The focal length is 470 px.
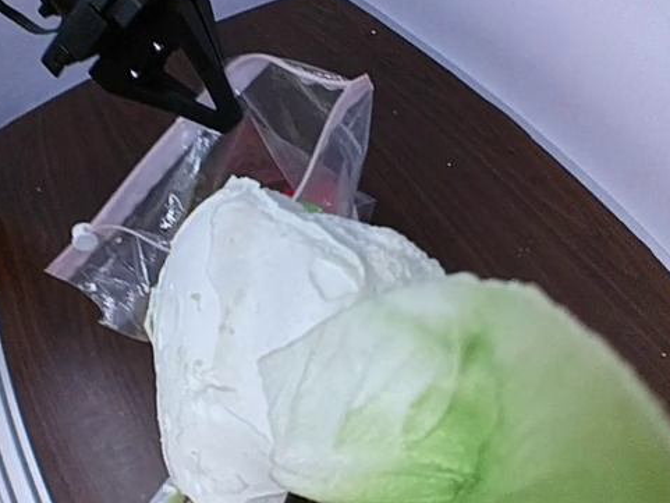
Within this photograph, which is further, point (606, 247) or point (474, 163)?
point (474, 163)

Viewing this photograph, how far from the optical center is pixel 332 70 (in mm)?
662

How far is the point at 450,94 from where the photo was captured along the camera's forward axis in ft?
2.081

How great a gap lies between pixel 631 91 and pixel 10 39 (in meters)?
0.903

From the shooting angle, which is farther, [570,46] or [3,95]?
[3,95]

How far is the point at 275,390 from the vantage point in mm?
87

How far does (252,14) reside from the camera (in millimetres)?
760

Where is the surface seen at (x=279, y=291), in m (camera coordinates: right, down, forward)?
(-0.011, 0.008, 0.095)

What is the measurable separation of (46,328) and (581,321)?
57.7 centimetres

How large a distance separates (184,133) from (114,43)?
0.068m

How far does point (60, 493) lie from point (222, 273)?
41.7 cm

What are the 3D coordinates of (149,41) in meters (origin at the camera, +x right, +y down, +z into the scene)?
(-0.096, -0.108, 0.215)

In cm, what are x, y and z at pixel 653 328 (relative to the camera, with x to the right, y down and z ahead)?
(35.3, 8.5, 43.7)

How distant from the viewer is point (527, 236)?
504mm

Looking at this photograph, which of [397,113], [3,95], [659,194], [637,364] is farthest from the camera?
[3,95]

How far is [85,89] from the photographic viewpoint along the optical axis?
670 mm

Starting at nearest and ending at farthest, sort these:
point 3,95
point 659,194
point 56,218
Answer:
point 659,194 < point 56,218 < point 3,95

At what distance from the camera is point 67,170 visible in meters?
0.574

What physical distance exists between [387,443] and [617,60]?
1.791ft

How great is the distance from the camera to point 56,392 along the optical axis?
41.3 centimetres

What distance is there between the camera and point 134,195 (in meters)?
0.255

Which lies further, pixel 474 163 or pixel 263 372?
pixel 474 163

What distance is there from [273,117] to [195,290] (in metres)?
0.167
